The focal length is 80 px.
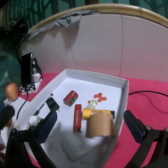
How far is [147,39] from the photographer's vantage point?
179 millimetres

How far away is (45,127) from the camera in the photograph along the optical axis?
71 millimetres

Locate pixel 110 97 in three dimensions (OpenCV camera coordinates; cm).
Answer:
(8.0, 4.0, 23.3)

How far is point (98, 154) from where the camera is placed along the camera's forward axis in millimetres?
115

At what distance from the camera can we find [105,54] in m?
0.270

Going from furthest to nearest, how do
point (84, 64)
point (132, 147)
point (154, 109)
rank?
point (84, 64) → point (154, 109) → point (132, 147)

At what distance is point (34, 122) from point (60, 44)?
29.5 centimetres

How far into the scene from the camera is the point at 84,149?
13.1 cm

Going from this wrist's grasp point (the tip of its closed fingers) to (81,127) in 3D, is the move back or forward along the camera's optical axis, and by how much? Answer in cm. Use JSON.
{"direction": "forward", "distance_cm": 4.0}

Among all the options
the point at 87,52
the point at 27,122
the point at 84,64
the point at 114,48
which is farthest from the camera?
the point at 84,64

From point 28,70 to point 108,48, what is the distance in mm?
342

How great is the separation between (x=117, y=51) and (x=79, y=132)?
27.8cm

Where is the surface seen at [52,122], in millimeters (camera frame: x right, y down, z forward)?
(-42, 50, 90)

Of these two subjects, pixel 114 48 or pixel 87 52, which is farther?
pixel 87 52

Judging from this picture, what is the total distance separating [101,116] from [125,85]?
0.490ft

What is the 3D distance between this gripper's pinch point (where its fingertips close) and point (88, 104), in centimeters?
9.1

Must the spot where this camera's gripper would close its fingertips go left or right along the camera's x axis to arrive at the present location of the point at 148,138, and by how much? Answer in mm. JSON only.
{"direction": "right", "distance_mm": 46}

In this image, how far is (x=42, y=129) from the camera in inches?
2.61

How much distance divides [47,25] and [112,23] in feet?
0.844

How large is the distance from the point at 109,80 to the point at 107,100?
0.230ft

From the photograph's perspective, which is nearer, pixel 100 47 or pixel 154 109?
pixel 154 109

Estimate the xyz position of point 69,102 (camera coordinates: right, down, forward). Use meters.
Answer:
(-0.040, 0.051, 0.216)

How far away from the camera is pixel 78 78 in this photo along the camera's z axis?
32.2 centimetres

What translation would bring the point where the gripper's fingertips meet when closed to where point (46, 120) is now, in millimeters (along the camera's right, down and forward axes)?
(-56, 0, -47)

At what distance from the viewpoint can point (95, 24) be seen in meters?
0.210

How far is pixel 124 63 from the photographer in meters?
0.270
